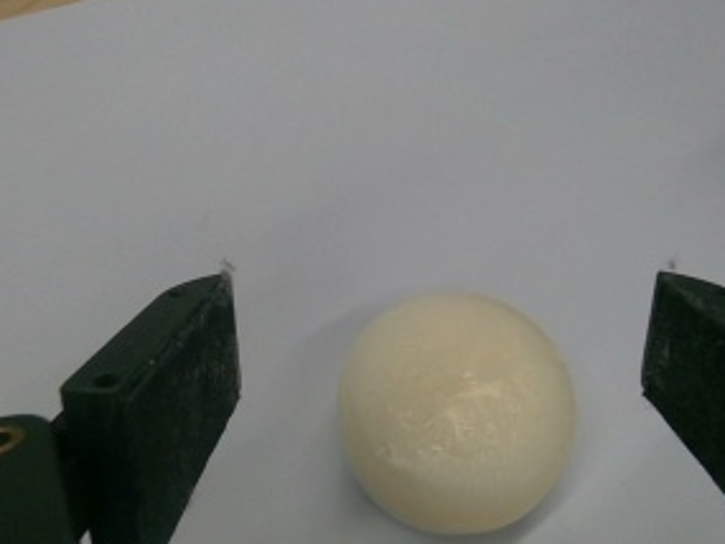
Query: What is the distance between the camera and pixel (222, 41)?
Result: 299 mm
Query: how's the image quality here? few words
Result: Dim and slightly soft
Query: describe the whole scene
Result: A rounded cream-coloured object with a slightly shiny, uneven top sits on a plain pale surface. Dark gripper jaws are open on either side of it, with the right one cut off by the frame. A bit of light brown surface shows in the top left corner.
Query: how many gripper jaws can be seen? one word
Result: Two
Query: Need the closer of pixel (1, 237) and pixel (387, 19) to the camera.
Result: pixel (1, 237)
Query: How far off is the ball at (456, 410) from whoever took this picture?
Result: 141 mm
